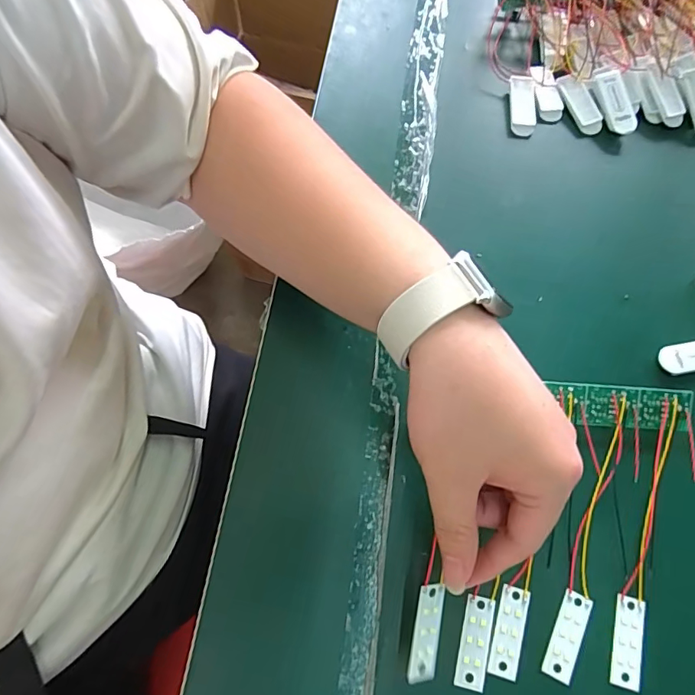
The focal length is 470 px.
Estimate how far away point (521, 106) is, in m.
0.402
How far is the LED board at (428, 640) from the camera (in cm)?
23.9
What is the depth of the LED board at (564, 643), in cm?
27.0
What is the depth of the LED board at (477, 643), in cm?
26.6
